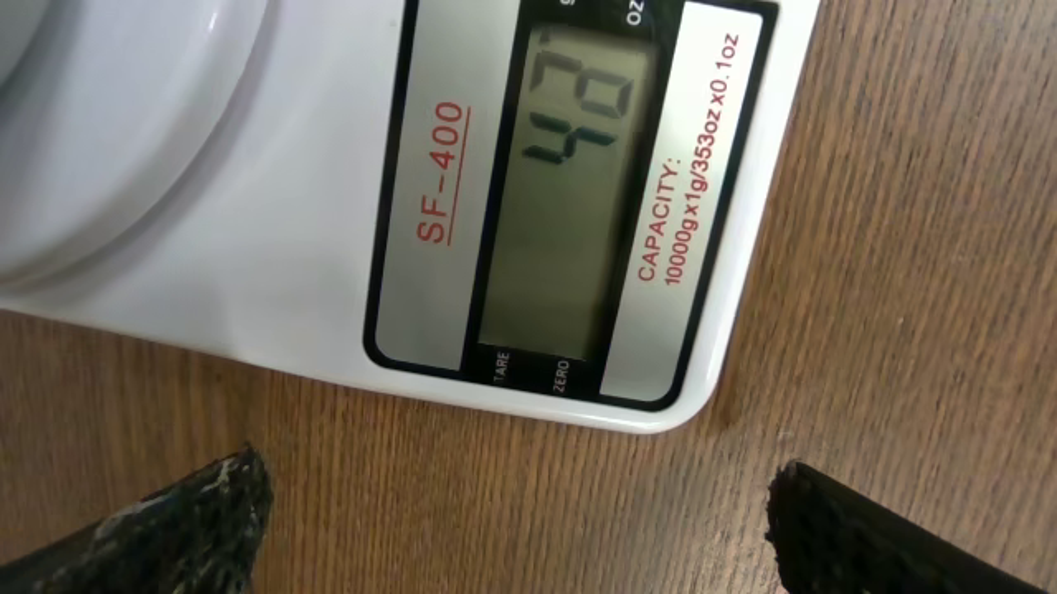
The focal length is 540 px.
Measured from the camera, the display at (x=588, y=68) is 8 centimeters away.
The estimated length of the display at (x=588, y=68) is 5 centimeters.
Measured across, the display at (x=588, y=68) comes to 2 centimeters.
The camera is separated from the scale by 9 centimeters.
